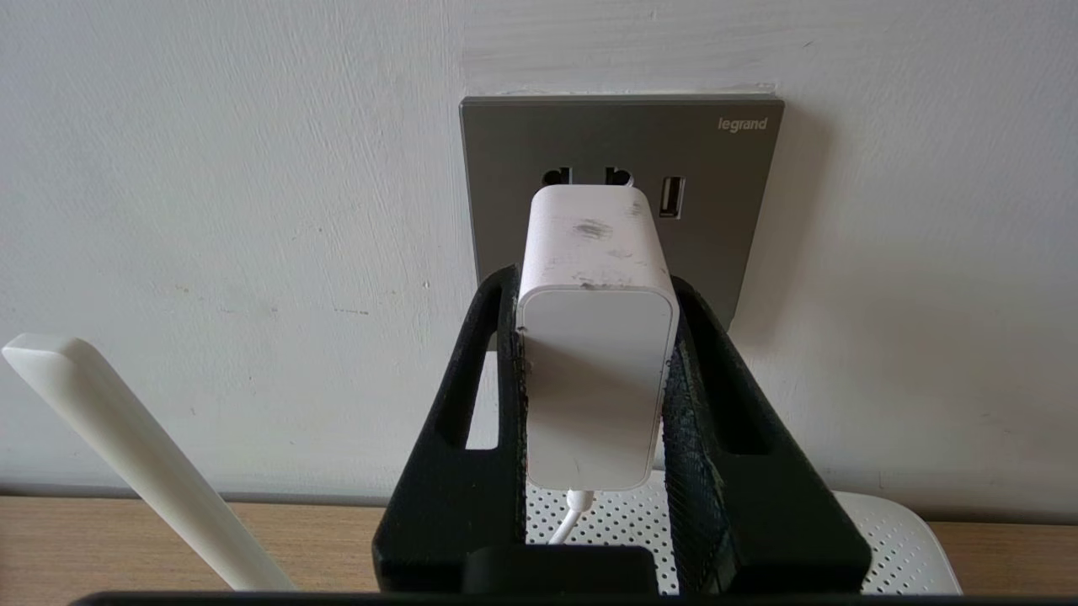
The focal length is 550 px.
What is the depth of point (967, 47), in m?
0.135
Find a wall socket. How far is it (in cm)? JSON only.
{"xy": [724, 193], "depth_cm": 15.2}
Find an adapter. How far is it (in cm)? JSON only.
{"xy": [595, 337], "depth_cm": 10.3}
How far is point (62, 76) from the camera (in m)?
0.150
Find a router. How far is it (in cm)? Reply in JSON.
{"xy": [893, 539], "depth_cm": 20.6}
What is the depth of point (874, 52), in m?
0.136
